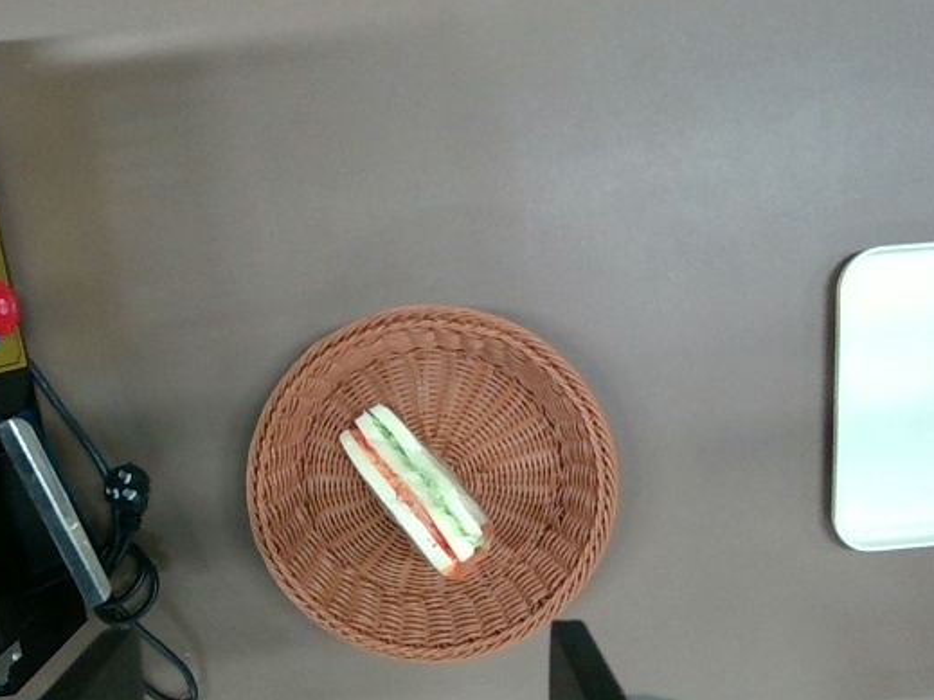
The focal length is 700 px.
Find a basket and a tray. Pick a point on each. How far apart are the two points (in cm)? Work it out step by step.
Basket: pixel (303, 528), depth ≈ 58.8 cm
Tray: pixel (915, 405), depth ≈ 59.5 cm
Difference across the image ≈ 53.3 cm
Depth difference = 59.5 - 58.8 = 0.7 cm
Straight-line distance = √(difference across the image² + depth difference²) = √(53.3² + 0.7²) = 53.3 cm
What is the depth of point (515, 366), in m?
0.557
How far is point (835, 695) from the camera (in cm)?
64.6
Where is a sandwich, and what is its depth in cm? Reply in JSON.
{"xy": [414, 490], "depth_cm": 51.0}
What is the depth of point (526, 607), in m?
0.575
